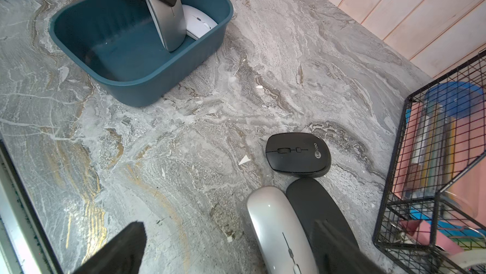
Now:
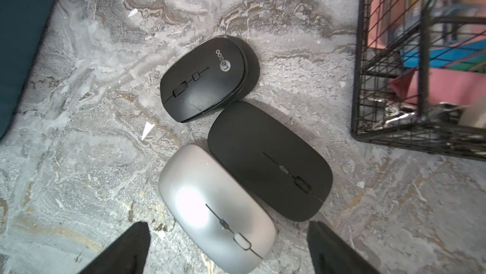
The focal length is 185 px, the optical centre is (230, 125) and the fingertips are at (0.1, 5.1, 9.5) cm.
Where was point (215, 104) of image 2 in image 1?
[301, 172]
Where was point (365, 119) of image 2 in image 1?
[382, 235]
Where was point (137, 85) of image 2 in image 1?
[247, 129]
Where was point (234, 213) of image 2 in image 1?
[299, 250]
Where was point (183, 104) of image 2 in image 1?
[282, 160]
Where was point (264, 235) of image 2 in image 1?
out of view
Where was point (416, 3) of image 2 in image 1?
[424, 187]
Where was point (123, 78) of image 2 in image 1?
[240, 119]
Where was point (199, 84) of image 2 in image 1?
[297, 155]
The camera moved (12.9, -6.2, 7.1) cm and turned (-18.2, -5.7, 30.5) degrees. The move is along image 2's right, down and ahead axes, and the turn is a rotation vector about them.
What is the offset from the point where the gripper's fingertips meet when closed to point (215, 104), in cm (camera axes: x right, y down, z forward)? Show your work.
Match in image 1: (301, 172)
Lens distortion: small
Without the rotation = (301, 172) rotated by (18.2, 5.7, -30.5) degrees = (322, 66)
Shift in x = 322 − 215 = 107 px
Pixels from centre = 322 − 230 = 92 px
Depth = (focal length × move right − pixels from centre × move ahead) / shift = (185 × 12.9 − 92 × 7.1) / 107 = (2386.5 − 653.2) / 107 = 1733.3 / 107 = 16.2 cm
Right of the camera = (x − centre x) × depth / focal length = (215 − 230) × 16.2 / 185 = -1.3 cm
Down from the camera = (y − centre y) × depth / focal length = (104 − 125) × 16.2 / 185 = -1.8 cm
From the fingertips = (right, down, depth) − fingertips = (-1.3, -1.8, 16.2) − (0.1, 5.1, 9.5) = (-1.4, -6.9, 6.7) cm
Would closing now pinch that exact spot? no
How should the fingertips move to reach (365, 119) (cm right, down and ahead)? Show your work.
Match in image 1: (382, 235)
Lens distortion: small
Without the rotation = (382, 235) rotated by (18.2, 5.7, -30.5) degrees = (426, 80)
Shift in x = 426 − 365 = 61 px
Pixels from centre = 426 − 230 = 196 px
Depth = (focal length × move right − pixels from centre × move ahead) / shift = (185 × 12.9 − 196 × 7.1) / 61 = (2386.5 − 1391.6) / 61 = 994.9 / 61 = 16.3 cm
Right of the camera = (x − centre x) × depth / focal length = (365 − 230) × 16.3 / 185 = 11.9 cm
Down from the camera = (y − centre y) × depth / focal length = (119 − 125) × 16.3 / 185 = -0.5 cm
From the fingertips = (right, down, depth) − fingertips = (11.9, -0.5, 16.3) − (0.1, 5.1, 9.5) = (11.8, -5.6, 6.8) cm
Would closing now pinch that exact spot? no
